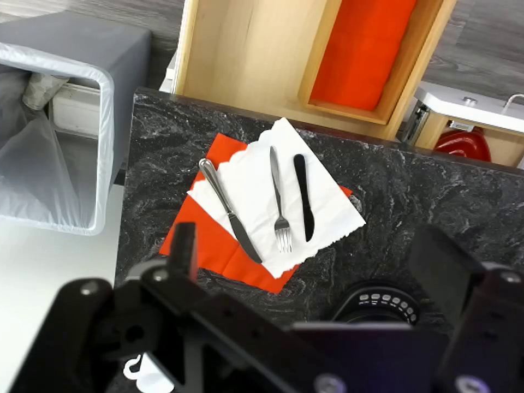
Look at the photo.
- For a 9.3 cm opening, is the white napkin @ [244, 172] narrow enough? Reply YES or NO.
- NO
